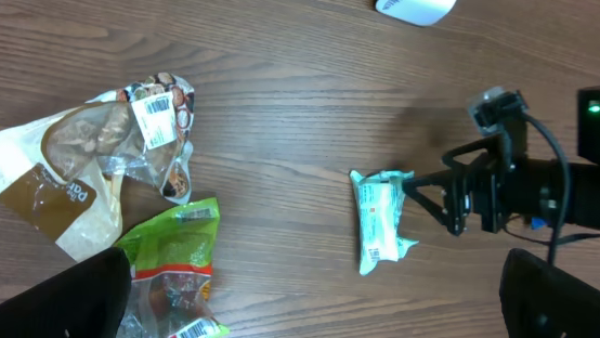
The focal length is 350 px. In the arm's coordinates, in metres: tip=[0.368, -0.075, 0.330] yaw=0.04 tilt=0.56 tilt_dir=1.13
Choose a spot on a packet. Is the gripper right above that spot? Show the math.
Packet: at (379, 193)
Going straight down, the gripper lands at: (229, 181)
Offset right in the image ~ 0.188 m
Offset up in the image ~ -0.016 m
Image right, in the arm's axes = (cos(yaw), sin(yaw)) = (cos(0.04), sin(0.04)) = (0.999, 0.040)
Image up, in the arm's axes = (-sin(yaw), cos(yaw)) = (-0.040, 0.999)
Move = offset right * image right + offset up * image up = 0.188 * (0.999, 0.040) + (-0.016) * (-0.040, 0.999) = (0.188, -0.008) m
New position = tip + move = (0.368, -0.075) + (0.188, -0.008) = (0.556, -0.083) m
Length of the move = sqrt(0.188**2 + (-0.008)**2) = 0.188 m
Lined up (within 0.02 m)? 0.188 >= 0.02, so no
